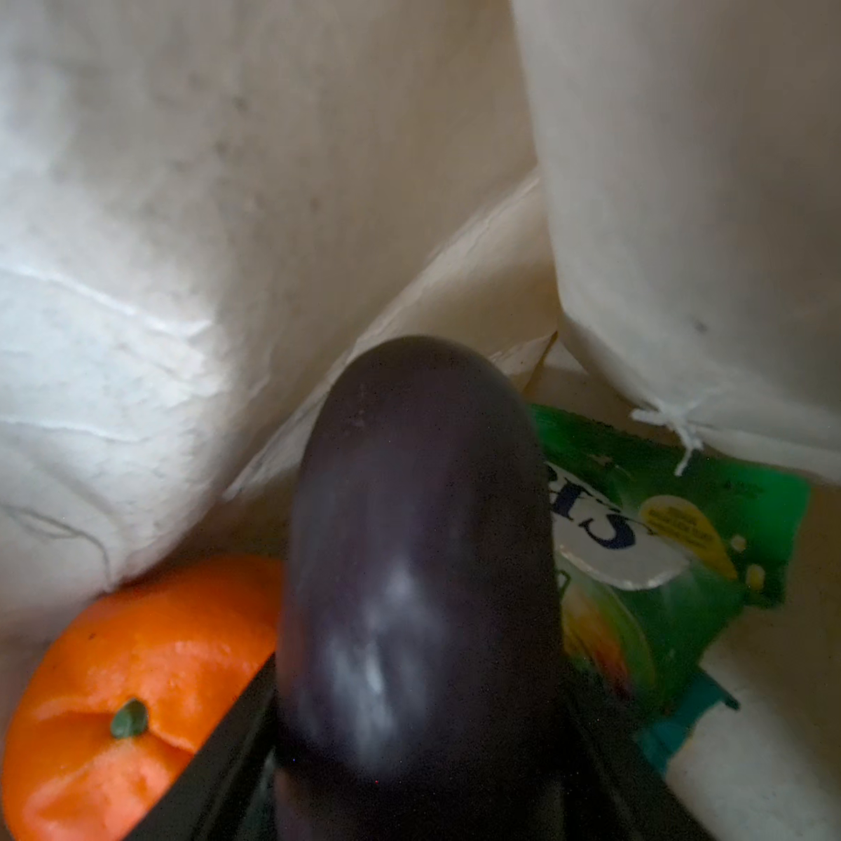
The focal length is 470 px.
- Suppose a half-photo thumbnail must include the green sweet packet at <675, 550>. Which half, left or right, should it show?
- Right
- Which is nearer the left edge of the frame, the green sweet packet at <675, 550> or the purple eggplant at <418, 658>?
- The purple eggplant
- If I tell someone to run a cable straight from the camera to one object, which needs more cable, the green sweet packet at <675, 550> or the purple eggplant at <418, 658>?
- The green sweet packet
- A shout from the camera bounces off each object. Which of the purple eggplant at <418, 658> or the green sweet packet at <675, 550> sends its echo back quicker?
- The purple eggplant
